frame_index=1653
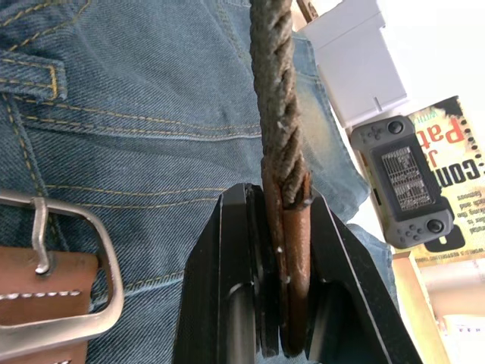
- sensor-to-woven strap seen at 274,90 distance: 61 mm
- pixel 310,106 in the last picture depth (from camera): 396 mm
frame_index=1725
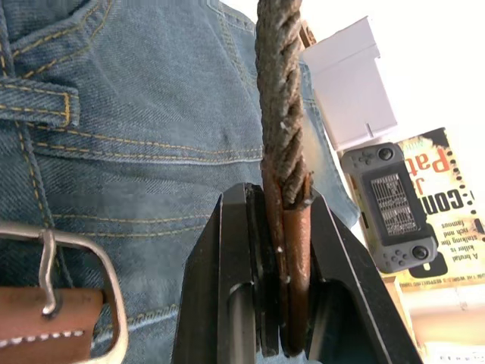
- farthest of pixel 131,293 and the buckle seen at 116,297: Pixel 131,293
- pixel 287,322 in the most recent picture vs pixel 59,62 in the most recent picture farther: Pixel 59,62 in the most recent picture
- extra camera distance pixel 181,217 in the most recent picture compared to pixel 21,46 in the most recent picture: 54 mm
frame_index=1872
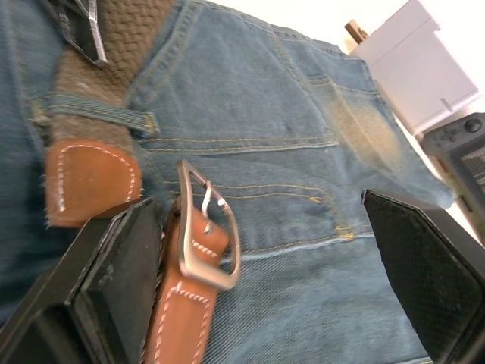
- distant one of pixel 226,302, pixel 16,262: Pixel 226,302
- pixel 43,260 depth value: 97 mm
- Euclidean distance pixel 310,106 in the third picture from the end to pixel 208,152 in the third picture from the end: 245 mm
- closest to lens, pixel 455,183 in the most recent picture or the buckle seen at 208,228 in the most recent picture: The buckle seen at 208,228 in the most recent picture
